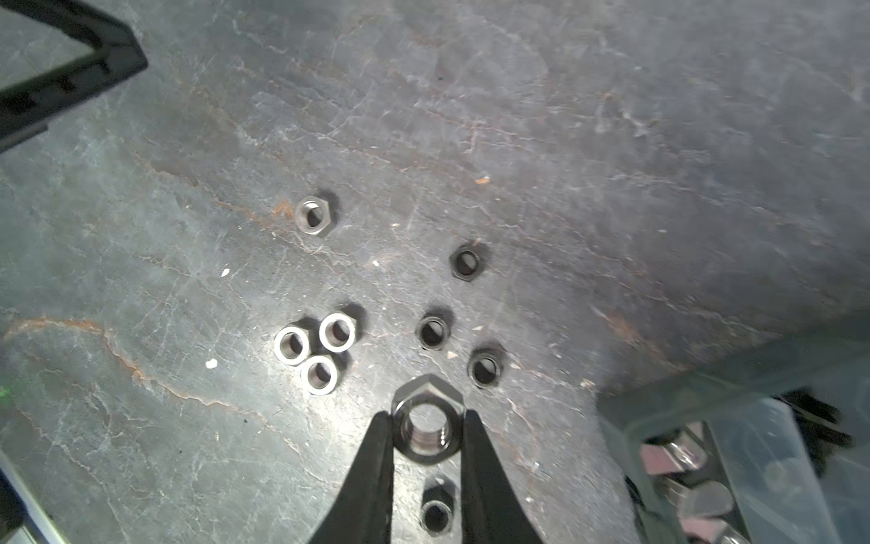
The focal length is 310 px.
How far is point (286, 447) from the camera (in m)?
0.206
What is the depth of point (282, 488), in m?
0.204
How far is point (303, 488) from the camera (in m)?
0.203
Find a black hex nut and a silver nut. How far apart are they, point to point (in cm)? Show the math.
Black hex nut: pixel (466, 261), depth ≈ 20.4 cm
Silver nut: pixel (312, 216), depth ≈ 21.4 cm
Gap in the image plane ≈ 11.1 cm
Depth gap = 21.4 - 20.4 = 1.0 cm
Distance = sqrt(gap in the image plane^2 + depth gap^2) = sqrt(11.1^2 + 1.0^2) = 11.1 cm
